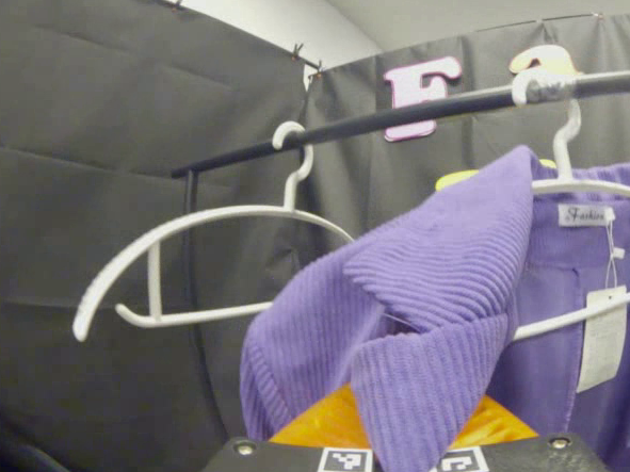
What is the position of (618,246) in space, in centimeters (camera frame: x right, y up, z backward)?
(20.6, -1.8, -16.7)

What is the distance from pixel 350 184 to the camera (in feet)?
3.442

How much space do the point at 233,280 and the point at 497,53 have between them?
1.134 m

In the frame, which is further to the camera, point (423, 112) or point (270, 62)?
point (270, 62)

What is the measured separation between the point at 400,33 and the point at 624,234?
2.834 meters

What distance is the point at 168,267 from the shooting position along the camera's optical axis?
0.840 meters

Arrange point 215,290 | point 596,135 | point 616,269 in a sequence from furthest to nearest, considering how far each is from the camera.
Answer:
point 215,290 > point 596,135 > point 616,269

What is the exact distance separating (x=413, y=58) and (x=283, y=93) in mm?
514

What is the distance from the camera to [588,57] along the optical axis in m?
0.605

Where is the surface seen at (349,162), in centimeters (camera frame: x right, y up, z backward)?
(10.5, 26.6, -105.9)

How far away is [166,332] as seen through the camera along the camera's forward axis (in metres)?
0.824

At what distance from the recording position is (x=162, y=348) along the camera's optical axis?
80.5 centimetres

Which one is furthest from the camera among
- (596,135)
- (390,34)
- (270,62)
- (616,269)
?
(390,34)

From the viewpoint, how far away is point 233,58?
3.438ft

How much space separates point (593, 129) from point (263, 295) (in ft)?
3.490

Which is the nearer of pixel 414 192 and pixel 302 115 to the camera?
pixel 414 192

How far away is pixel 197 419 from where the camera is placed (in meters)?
0.802

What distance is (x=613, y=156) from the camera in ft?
1.844

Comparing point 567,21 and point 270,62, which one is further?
point 270,62

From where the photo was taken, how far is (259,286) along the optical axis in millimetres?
1006

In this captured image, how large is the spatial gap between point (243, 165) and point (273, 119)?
0.258 metres

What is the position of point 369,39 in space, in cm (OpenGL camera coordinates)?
(35.9, 176.8, -227.6)

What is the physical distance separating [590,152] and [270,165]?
37.87 inches
